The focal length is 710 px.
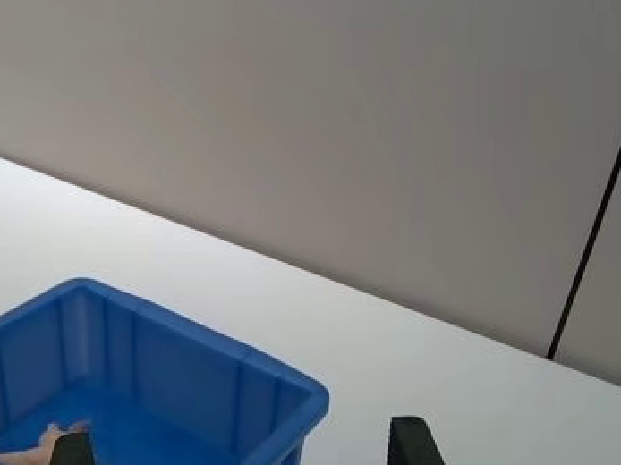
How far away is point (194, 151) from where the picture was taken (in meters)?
0.62

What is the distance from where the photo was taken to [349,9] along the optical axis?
1.697 feet

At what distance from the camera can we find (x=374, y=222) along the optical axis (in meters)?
0.57

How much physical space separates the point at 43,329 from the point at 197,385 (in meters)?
0.10

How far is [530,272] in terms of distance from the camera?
52.3 centimetres

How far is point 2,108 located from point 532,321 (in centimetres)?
55.7

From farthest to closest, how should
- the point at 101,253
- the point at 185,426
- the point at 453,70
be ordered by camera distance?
the point at 101,253
the point at 453,70
the point at 185,426

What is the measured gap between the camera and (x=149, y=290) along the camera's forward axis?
0.55 metres

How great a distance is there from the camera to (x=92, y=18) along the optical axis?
24.59 inches

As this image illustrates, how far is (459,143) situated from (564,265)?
111 millimetres

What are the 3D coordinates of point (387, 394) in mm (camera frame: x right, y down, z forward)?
(50, 107, 469)

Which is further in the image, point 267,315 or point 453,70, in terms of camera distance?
point 267,315

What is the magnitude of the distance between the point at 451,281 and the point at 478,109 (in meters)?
0.13

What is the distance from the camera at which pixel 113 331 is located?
0.41 meters

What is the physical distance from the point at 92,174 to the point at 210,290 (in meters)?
0.22

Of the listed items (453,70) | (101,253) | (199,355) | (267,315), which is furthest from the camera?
(101,253)

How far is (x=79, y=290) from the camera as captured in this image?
41.0 cm

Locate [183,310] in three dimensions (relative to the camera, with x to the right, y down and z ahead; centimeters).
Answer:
(-9.7, 5.9, 52.9)

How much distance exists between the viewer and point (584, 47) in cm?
45.8

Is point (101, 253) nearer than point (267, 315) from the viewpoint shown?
No

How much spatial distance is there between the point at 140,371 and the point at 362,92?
264mm

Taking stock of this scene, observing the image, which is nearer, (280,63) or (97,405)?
(97,405)

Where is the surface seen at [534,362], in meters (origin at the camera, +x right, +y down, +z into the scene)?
(0.159, 0.094, 0.524)
